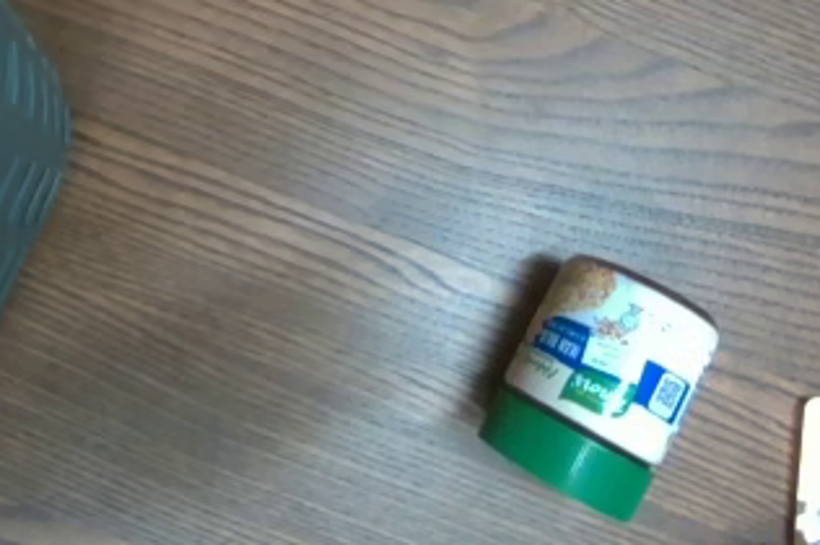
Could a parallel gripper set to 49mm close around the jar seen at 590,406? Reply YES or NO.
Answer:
NO
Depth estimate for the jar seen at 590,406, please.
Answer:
306mm
